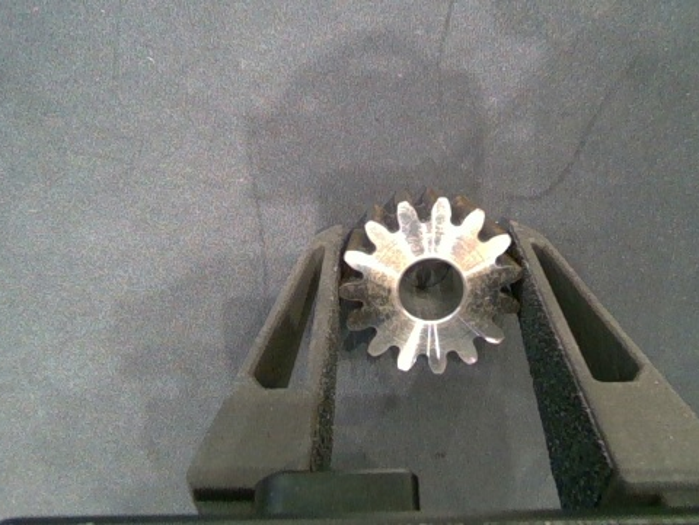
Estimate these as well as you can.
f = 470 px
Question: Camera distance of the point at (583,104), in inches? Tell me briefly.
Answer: The point at (583,104) sits 4.5 in from the camera.

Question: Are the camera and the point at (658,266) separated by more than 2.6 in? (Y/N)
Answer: Y

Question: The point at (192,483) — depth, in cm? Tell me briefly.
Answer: The camera is separated from the point at (192,483) by 6.4 cm.

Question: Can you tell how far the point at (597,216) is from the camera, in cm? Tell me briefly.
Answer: In this image, the depth of the point at (597,216) is roughly 12.0 cm.

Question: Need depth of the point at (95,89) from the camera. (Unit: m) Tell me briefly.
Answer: The camera sees the point at (95,89) at a depth of 0.124 m.

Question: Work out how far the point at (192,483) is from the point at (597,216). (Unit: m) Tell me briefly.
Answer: The point at (192,483) and the point at (597,216) are 0.111 m apart.

